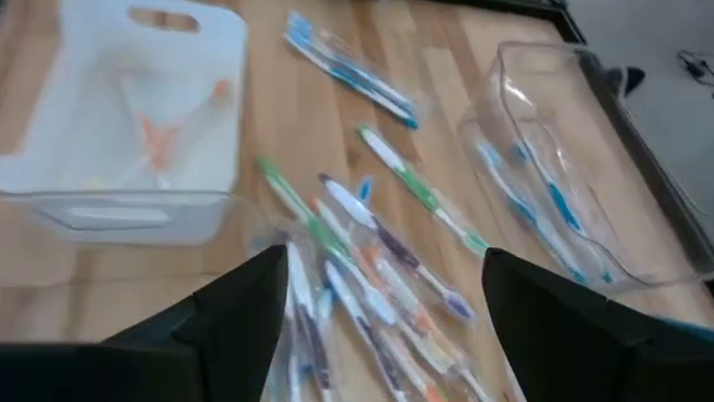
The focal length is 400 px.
From the surface at (594,392), how far is the surface at (524,172)?
Approximately 0.429 metres.
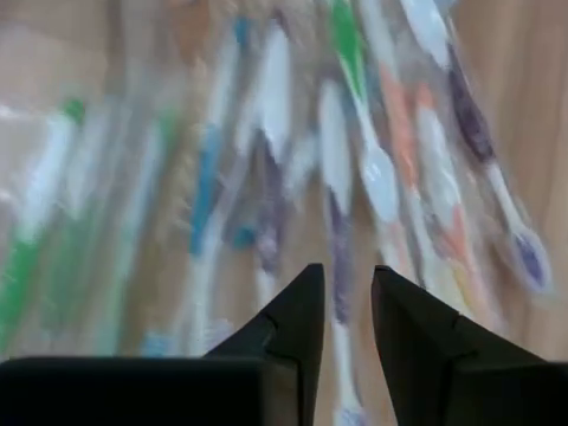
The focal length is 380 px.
From the surface at (428,368), how far is the surface at (387,184)?
Approximately 0.112 metres.
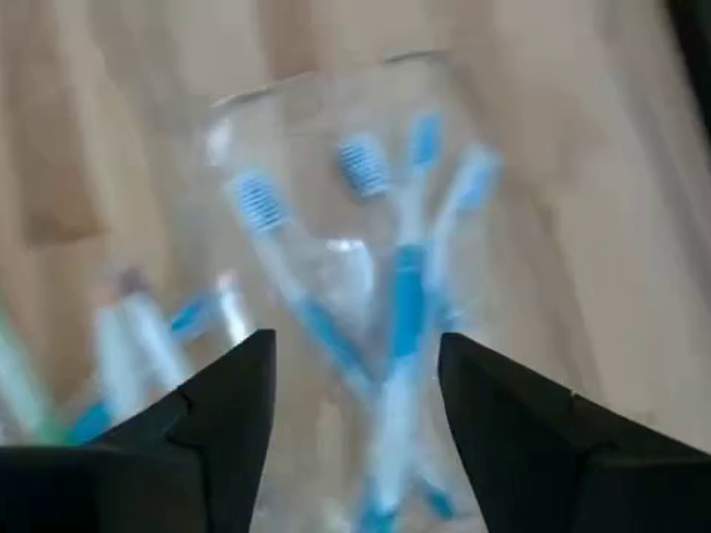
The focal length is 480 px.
From the surface at (237,157), how far is the surface at (587,43)?
Approximately 0.201 metres.
